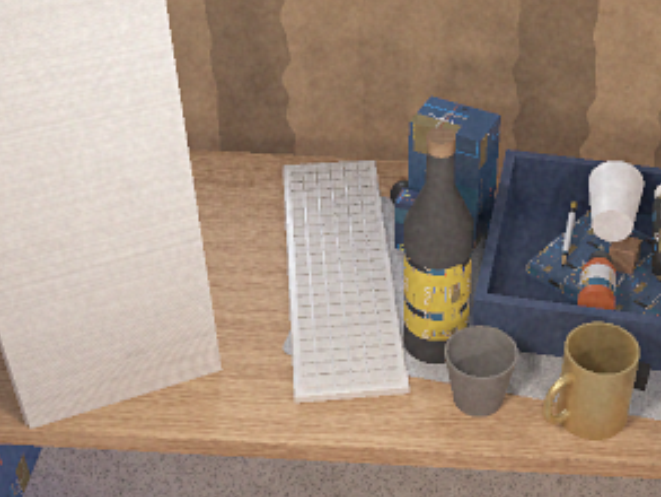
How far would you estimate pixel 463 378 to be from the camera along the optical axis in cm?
122.5

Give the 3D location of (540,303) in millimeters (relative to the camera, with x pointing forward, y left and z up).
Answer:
(1300, -244, -64)

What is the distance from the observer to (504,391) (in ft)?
4.119

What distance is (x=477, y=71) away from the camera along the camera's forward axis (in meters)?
1.803

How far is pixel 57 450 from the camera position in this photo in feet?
7.207

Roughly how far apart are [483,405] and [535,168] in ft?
1.316

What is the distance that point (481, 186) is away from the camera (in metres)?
1.434

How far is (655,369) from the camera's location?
131.2cm

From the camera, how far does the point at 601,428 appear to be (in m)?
1.225

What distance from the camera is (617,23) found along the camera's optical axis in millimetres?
1713

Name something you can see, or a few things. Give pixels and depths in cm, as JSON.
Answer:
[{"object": "bottle", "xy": [598, 283], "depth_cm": 132.0}, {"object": "mug", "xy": [587, 394], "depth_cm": 119.5}]

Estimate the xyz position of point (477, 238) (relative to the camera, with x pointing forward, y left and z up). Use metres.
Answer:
(1.484, -0.194, 0.013)
